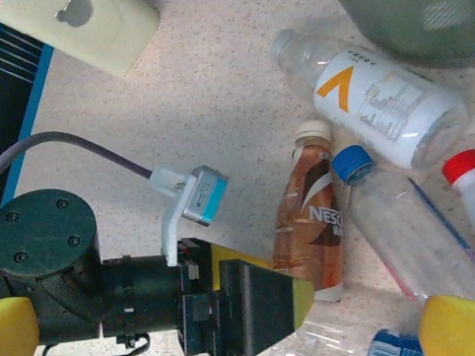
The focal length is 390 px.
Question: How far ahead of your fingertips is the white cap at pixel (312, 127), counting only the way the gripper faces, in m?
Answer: Roughly 0.271 meters

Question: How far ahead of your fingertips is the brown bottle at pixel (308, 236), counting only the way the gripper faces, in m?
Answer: Roughly 0.185 meters

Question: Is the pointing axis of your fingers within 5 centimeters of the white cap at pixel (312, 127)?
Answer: No

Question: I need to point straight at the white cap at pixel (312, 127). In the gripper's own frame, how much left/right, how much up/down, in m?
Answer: 0.082 meters to the right, 0.048 meters down

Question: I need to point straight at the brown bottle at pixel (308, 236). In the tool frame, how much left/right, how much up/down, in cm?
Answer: 6.7 centimeters to the right, 10.8 centimeters down

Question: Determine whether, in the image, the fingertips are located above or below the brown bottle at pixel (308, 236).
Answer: Below

